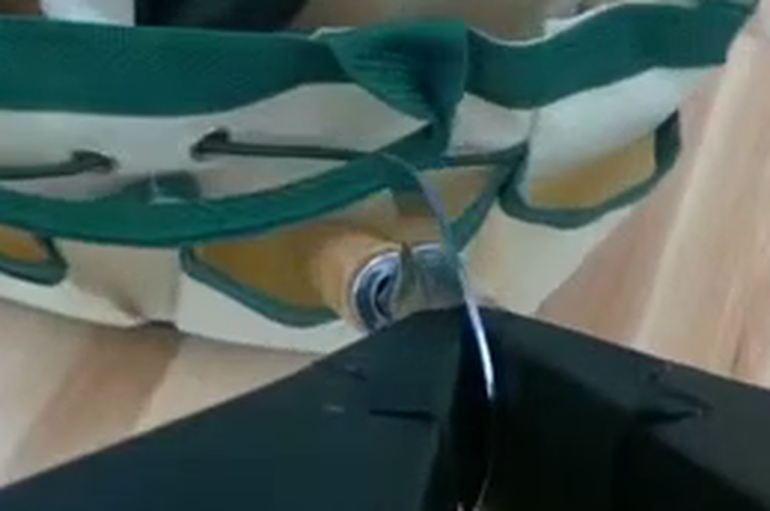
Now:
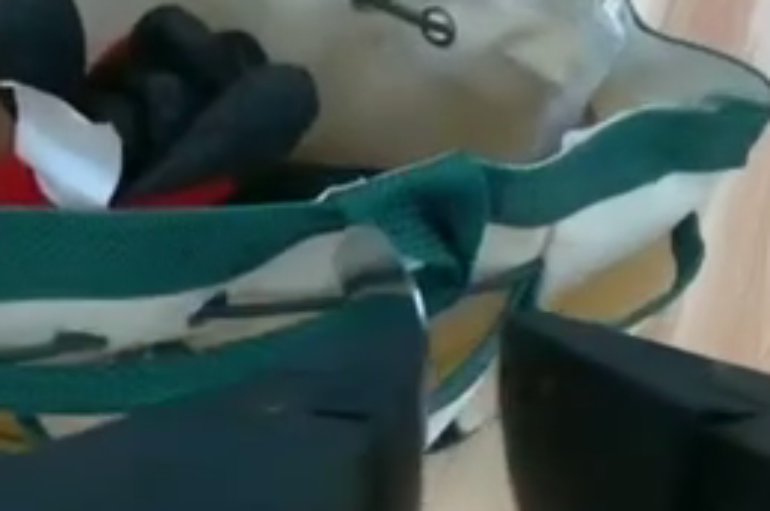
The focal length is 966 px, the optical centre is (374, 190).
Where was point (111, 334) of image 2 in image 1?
[119, 157]
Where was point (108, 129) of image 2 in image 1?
out of view
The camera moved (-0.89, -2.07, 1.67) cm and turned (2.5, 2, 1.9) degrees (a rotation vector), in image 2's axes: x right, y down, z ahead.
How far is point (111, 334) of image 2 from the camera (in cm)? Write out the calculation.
In image 1: (119, 157)
Lens distortion: small
With the camera's turn undone = (119, 157) rotated by (-2.5, -2, -1.9) degrees = (82, 208)
Parallax in y = 208 - 334 = -126 px
Pixels from centre = 208 - 190 = 18 px
Depth = (focal length * move down - pixels from centre * move ahead) / parallax = (966 * (-2.07) - 18 * 1.67) / (-126) = (-1999.62 - 30.06) / (-126) = -2029.68 / (-126) = 16.1 cm
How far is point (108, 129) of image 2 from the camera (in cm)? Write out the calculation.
In image 1: out of view, so can't triangulate
Depth by eye ≈ 19.0 cm
